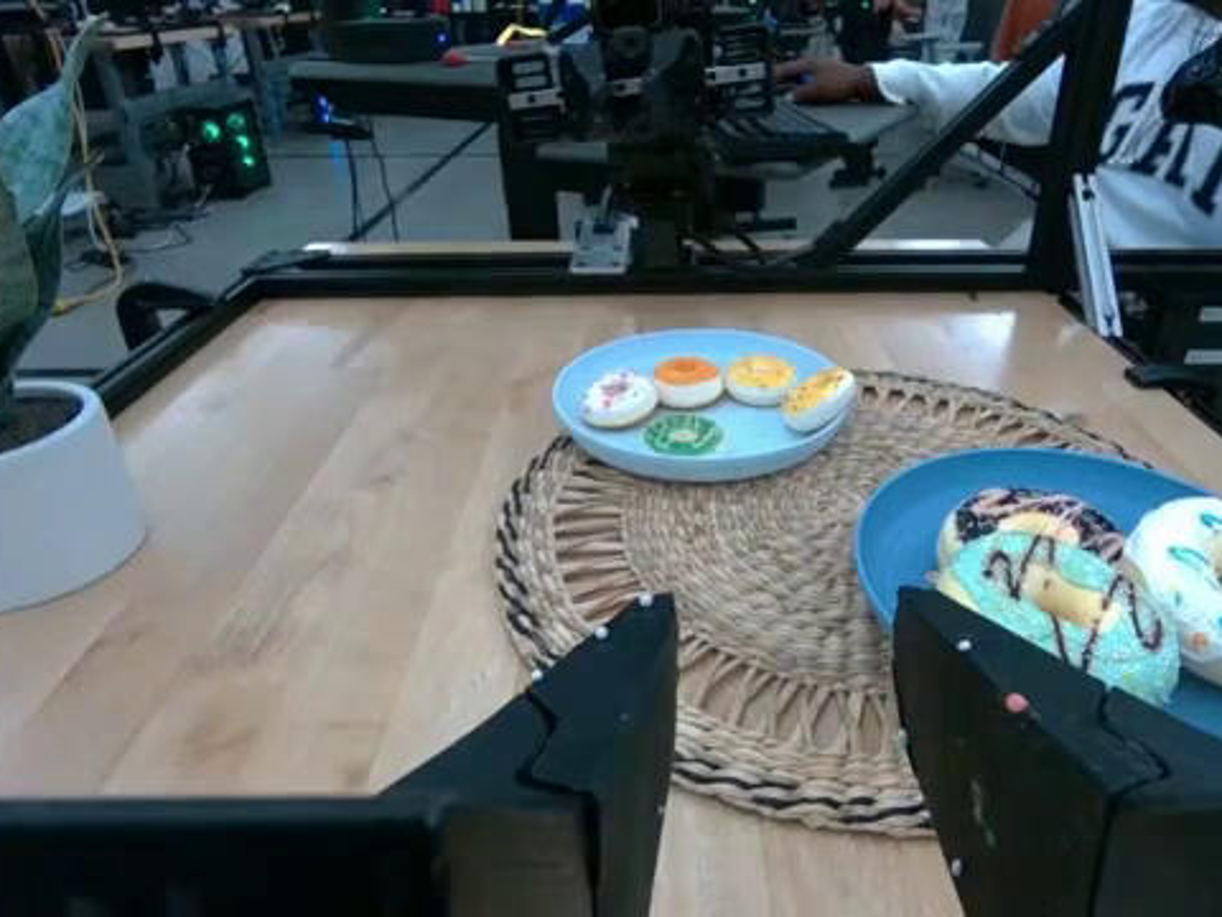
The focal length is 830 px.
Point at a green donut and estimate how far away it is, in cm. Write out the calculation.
Location: (681, 434)
Opposite edges: (645, 434), (721, 434)
Span in the image = 721 − 645 = 76 px
True span ≈ 4.3 cm
Depth = focal length × true span / span in the image = 830 × 4.3 / 76 = 47.0 cm
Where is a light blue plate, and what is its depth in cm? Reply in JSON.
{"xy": [765, 447], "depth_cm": 48.7}
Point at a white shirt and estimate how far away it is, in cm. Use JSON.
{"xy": [1185, 202], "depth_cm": 87.4}
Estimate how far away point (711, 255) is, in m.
0.78
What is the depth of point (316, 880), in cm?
3.5
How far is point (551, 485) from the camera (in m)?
0.46
